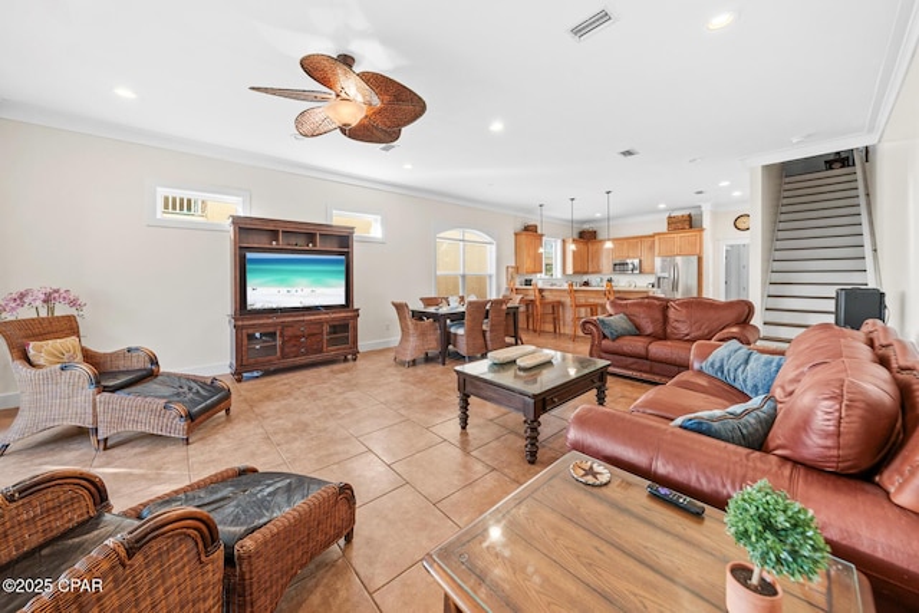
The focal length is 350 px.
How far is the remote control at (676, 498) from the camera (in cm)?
107.6
